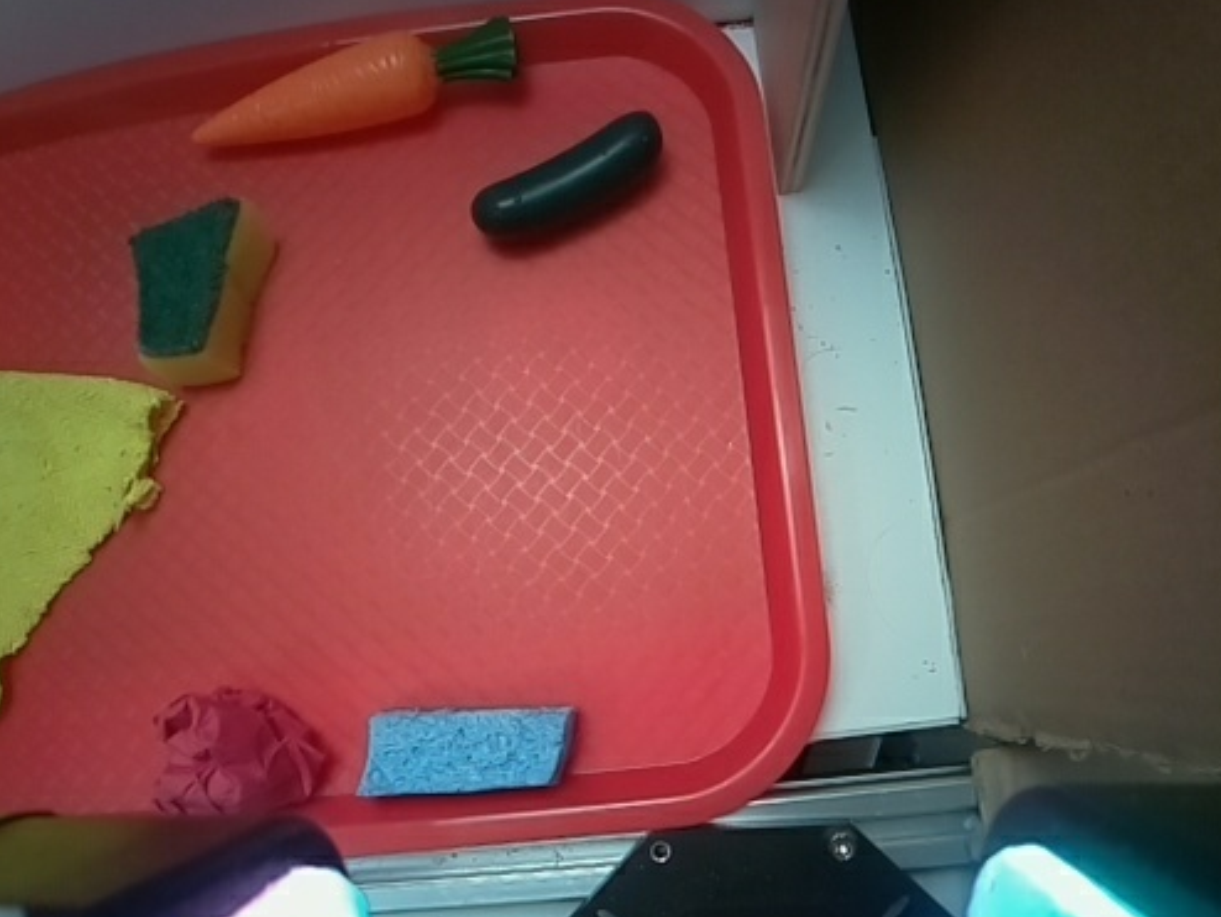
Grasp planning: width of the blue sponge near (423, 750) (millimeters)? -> 27 mm
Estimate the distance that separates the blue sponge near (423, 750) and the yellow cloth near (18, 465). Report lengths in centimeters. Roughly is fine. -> 20 cm
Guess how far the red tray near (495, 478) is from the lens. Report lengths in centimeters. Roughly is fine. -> 30 cm
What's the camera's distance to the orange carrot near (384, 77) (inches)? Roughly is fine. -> 11 in
